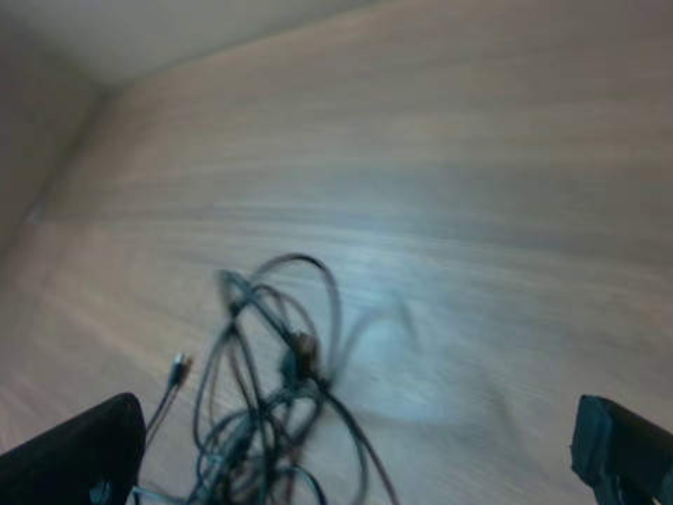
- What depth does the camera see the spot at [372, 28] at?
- About 40.4 cm
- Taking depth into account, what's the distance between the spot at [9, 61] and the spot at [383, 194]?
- About 79.5 cm
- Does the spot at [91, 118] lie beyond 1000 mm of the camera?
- No
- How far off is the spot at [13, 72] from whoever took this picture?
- About 78.8 cm
